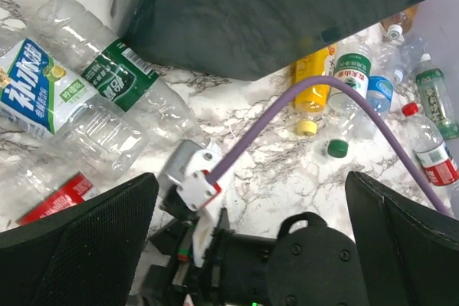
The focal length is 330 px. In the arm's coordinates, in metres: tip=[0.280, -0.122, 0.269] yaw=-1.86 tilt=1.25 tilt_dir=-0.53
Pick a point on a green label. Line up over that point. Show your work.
Green label: pixel (122, 76)
Spot straight below the gripper: (189, 195)
Offset right in the picture ≈ -0.021 m
Offset up in the picture ≈ 0.131 m
Picture right, in the arm's axes = (cos(yaw), sin(yaw)) = (cos(-1.86), sin(-1.86)) = (-0.285, -0.958)
Picture up, in the arm's axes = (-sin(yaw), cos(yaw)) = (0.958, -0.285)
Move = offset right × picture right + offset up × picture up = -0.021 × (-0.285, -0.958) + 0.131 × (0.958, -0.285) = (0.131, -0.017) m
New position = tip + move = (0.280, -0.122) + (0.131, -0.017) = (0.411, -0.139) m
Length of the move = √(0.131² + (-0.017)²) = 0.132 m
Lined up before moving (within 0.02 m)? 0.132 ≥ 0.02, so no
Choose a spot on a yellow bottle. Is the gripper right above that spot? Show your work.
Yellow bottle: pixel (314, 64)
Spot straight below the gripper: (189, 195)
Offset right in the picture ≈ 0.257 m
Offset up in the picture ≈ 0.237 m
Picture right, in the arm's axes = (cos(yaw), sin(yaw)) = (cos(-1.86), sin(-1.86)) = (-0.285, -0.958)
Picture up, in the arm's axes = (-sin(yaw), cos(yaw)) = (0.958, -0.285)
Move = offset right × picture right + offset up × picture up = 0.257 × (-0.285, -0.958) + 0.237 × (0.958, -0.285) = (0.154, -0.314) m
New position = tip + move = (0.280, -0.122) + (0.154, -0.314) = (0.434, -0.436) m
Length of the move = √(0.154² + (-0.314)²) = 0.350 m
Lined up (within 0.02 m)? 0.350 ≥ 0.02, so no
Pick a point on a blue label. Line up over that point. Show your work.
Blue label: pixel (25, 94)
Spot straight below the gripper: (189, 195)
Offset right in the picture ≈ -0.095 m
Offset up in the picture ≈ 0.090 m
Picture right, in the arm's axes = (cos(yaw), sin(yaw)) = (cos(-1.86), sin(-1.86)) = (-0.285, -0.958)
Picture up, in the arm's axes = (-sin(yaw), cos(yaw)) = (0.958, -0.285)
Move = offset right × picture right + offset up × picture up = -0.095 × (-0.285, -0.958) + 0.090 × (0.958, -0.285) = (0.113, 0.065) m
New position = tip + move = (0.280, -0.122) + (0.113, 0.065) = (0.393, -0.057) m
Length of the move = √(0.113² + 0.065²) = 0.130 m
Lined up before moving (within 0.02 m)? 0.130 ≥ 0.02, so no
